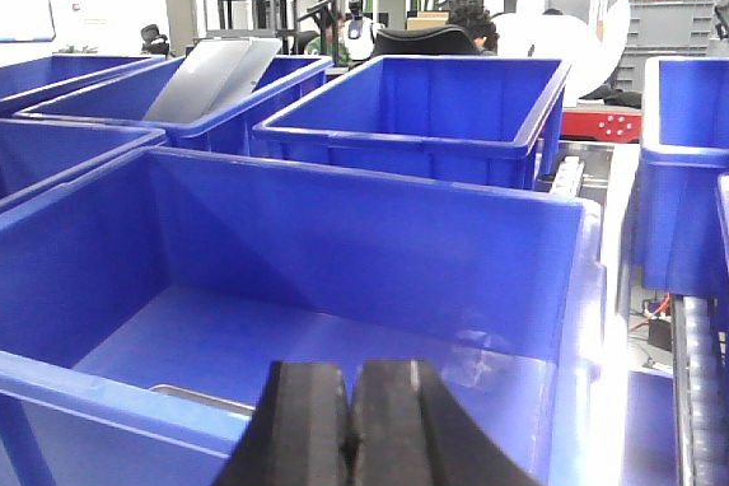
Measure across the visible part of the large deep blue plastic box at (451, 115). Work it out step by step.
Actual size: about 40.3 cm
Edges: (301, 101), (560, 126)
Apparent size = sqrt((560 - 301)^2 + (126 - 101)^2) = 260 px
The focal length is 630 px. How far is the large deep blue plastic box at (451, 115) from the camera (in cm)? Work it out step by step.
Depth = focal length * actual size / apparent size = 630 * 40.3 / 260 = 97.7 cm
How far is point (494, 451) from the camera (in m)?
0.087
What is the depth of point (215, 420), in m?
0.309
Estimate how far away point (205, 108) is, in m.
0.977
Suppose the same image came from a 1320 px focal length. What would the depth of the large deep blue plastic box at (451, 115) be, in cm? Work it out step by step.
Depth = focal length * actual size / apparent size = 1320 * 40.3 / 260 = 204.6 cm
